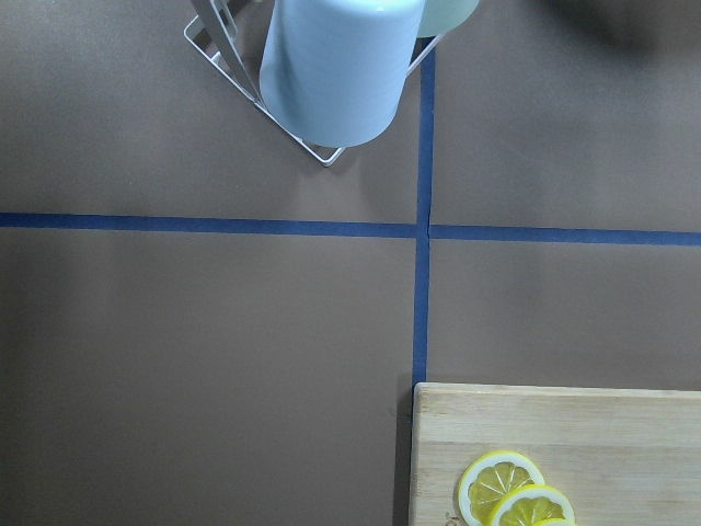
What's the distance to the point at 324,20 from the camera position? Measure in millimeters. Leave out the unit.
195
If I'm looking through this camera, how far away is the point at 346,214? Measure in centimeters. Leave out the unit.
35.6
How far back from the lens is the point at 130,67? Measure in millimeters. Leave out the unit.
353
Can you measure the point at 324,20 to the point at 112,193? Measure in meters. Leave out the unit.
0.226
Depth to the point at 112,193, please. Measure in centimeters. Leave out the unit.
35.3
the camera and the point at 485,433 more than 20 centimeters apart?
Yes.
